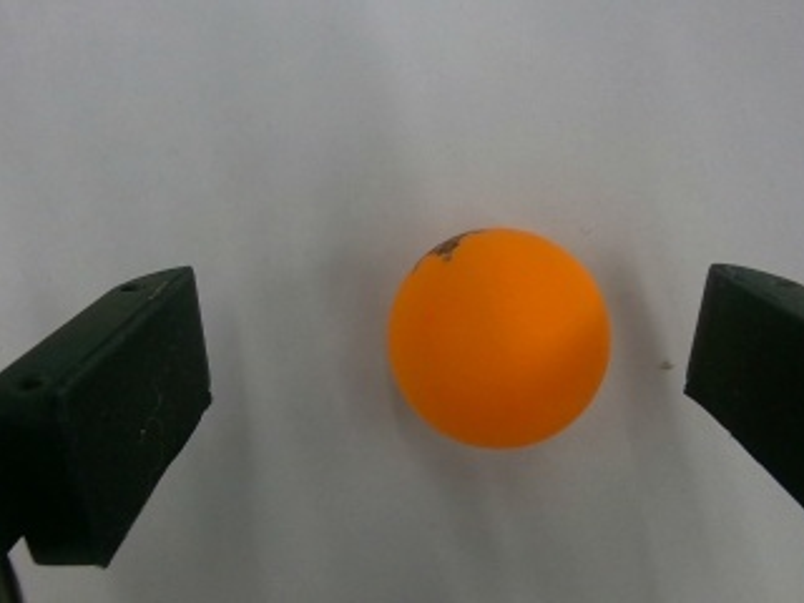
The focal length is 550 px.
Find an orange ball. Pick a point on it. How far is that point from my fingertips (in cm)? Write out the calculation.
Where the fingertips would meet: pixel (451, 333), depth ≈ 11.2 cm
Orange ball: pixel (498, 340), depth ≈ 8.7 cm
Ahead = object depth - fingertip depth = 8.7 - 11.2 = -2.5 cm
Right of the fingertips ≈ 0.6 cm
Down from the fingertips ≈ 0.0 cm
Total distance = √(ahead² + right² + down²) = √((-2.5)² + 0.6² + 0.0²) = 2.6 cm
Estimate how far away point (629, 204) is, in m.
0.120
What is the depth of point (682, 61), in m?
0.118
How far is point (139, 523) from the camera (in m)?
0.128
